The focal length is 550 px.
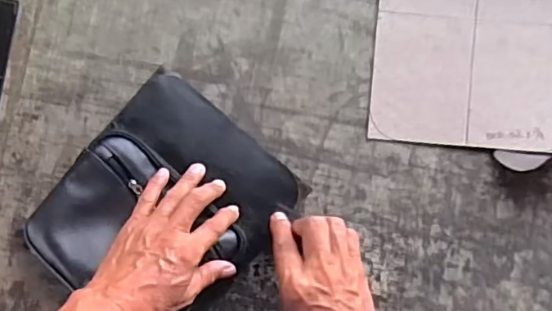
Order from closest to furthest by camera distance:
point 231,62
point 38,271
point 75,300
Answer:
point 75,300 < point 38,271 < point 231,62

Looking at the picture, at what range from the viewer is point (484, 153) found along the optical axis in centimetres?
58.4

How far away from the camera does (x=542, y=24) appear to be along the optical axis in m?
0.611

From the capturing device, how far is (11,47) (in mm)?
526

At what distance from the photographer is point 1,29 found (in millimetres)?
527

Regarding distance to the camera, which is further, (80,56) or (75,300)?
(80,56)

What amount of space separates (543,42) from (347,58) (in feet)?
0.625

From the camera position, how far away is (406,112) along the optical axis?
0.571 meters

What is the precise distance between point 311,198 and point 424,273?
0.429ft

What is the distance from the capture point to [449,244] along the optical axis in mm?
565

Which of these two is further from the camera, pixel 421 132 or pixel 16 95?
pixel 421 132

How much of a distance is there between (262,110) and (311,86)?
0.180 feet

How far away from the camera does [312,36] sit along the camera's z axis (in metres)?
0.576

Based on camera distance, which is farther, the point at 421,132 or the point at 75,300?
the point at 421,132

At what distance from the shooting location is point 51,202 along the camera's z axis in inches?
19.15

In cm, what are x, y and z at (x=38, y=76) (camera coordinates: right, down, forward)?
(-23.9, -8.0, 52.6)

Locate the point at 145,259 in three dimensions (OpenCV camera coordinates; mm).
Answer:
(-109, 87, 439)

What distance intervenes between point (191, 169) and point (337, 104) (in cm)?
15.9

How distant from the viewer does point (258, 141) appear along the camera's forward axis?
546mm

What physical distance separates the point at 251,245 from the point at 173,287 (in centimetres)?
11.0

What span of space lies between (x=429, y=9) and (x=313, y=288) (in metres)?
0.315

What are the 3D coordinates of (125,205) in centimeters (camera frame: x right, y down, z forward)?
(-14.5, 4.8, 50.4)

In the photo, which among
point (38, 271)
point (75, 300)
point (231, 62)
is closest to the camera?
point (75, 300)
